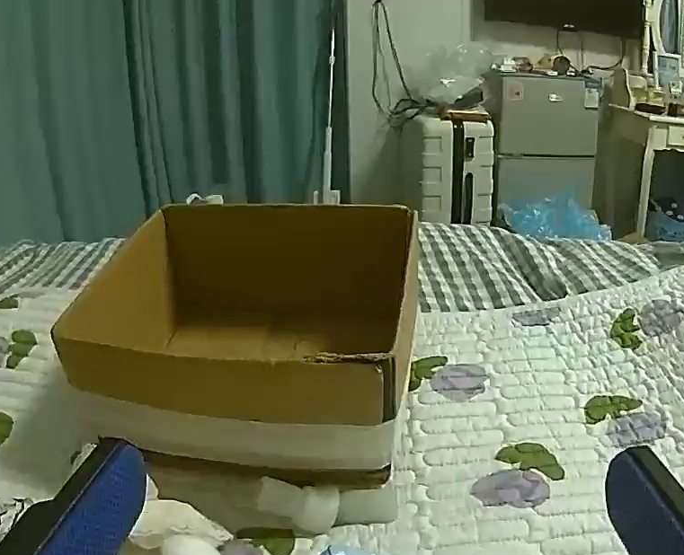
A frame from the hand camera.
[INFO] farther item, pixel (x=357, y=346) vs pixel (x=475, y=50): Pixel (x=475, y=50).
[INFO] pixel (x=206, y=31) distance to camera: 211 centimetres.
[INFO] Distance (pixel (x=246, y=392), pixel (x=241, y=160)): 214 centimetres.
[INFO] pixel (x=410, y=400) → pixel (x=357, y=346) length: 7 centimetres.
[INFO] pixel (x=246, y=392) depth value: 30 centimetres.
